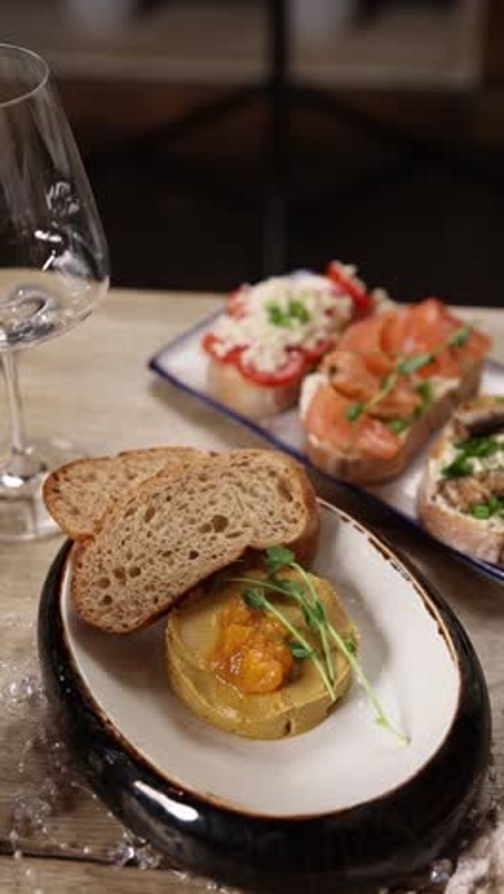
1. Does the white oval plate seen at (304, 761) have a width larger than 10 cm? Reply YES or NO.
YES
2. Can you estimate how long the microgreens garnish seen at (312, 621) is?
9.4 cm
